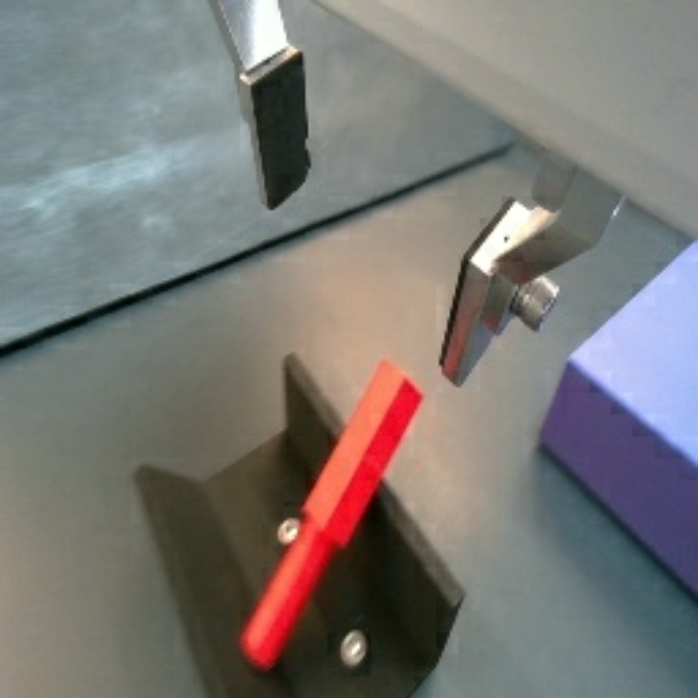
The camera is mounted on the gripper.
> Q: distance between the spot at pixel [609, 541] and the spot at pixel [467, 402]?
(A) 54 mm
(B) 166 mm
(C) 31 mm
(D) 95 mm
(D)
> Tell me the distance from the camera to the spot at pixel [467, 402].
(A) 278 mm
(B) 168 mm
(A)
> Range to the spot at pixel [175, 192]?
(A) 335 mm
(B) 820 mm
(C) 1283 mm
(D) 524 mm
(A)
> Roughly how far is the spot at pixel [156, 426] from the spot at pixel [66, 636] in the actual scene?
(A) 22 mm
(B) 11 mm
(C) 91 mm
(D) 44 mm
(C)
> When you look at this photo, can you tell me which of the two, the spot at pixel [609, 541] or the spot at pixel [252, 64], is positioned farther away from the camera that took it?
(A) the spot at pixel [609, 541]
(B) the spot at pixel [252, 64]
(A)
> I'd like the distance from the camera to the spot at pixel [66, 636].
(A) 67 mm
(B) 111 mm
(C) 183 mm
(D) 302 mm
(C)
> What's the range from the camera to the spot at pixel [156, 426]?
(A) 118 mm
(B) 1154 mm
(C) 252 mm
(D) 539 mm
(C)
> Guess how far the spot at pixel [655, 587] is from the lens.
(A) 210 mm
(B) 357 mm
(A)
